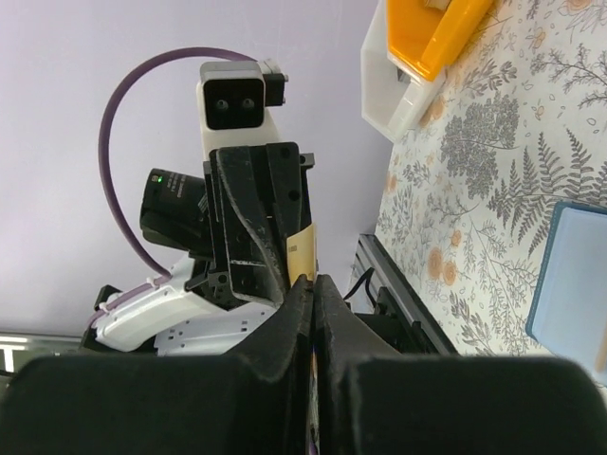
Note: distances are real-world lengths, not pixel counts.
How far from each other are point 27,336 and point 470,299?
34.90 inches

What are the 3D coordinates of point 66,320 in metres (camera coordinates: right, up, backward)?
(-0.491, -0.194, -0.863)

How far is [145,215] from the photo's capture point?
13.60 inches

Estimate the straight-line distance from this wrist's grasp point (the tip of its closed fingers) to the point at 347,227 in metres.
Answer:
0.70

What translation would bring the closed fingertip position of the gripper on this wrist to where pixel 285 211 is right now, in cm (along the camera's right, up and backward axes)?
(-1.5, 3.0, -10.9)

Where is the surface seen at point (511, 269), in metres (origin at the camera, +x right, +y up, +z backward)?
(0.178, -0.036, -0.342)

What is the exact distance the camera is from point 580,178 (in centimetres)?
27.6

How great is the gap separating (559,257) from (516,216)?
7.7cm

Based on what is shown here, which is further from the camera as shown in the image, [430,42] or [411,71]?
[411,71]

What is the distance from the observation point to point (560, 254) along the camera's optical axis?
0.27m

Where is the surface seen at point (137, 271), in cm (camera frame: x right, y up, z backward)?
(-33.2, -8.9, -83.5)

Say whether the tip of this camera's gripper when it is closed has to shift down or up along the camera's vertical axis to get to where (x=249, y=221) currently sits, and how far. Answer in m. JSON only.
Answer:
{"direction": "up", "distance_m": 0.024}

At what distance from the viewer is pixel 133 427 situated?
0.03 metres

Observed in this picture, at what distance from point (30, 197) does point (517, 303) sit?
817 mm

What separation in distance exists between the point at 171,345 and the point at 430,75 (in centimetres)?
46.8

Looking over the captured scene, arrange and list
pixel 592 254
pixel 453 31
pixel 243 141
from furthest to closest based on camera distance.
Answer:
pixel 453 31 > pixel 243 141 > pixel 592 254

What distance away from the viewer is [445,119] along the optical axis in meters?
0.50

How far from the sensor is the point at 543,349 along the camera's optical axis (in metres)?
0.29

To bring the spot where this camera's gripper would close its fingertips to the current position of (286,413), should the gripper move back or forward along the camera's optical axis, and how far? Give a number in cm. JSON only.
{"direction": "back", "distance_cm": 9.9}

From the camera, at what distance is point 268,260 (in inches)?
9.39

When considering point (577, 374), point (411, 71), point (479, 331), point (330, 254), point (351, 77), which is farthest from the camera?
point (330, 254)

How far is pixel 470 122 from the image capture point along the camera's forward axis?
0.44m

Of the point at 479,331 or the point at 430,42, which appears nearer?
the point at 479,331

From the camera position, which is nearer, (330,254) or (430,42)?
(430,42)

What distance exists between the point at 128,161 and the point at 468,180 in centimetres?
60.2

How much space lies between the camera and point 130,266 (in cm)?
83.1

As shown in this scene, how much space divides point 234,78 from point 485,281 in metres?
0.28
